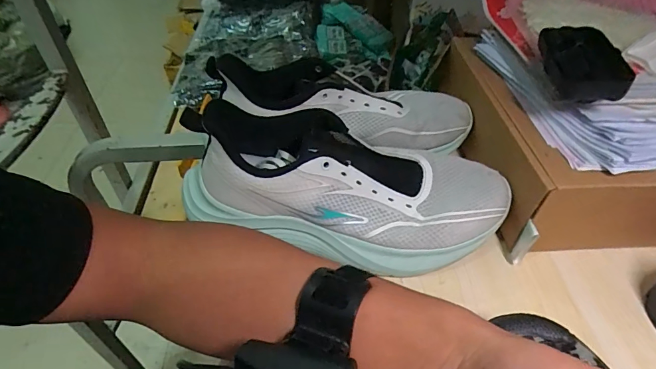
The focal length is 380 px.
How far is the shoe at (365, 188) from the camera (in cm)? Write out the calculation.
Edge pixels: (180, 121), (507, 215)
Physical size parallel to the image plane ~ 28.2 cm
Size in the image = sqrt((507 - 180)**2 + (215 - 121)**2) = 340 px
Depth = focal length * physical size / size in the image = 380 * 28.2 / 340 = 31.5 cm
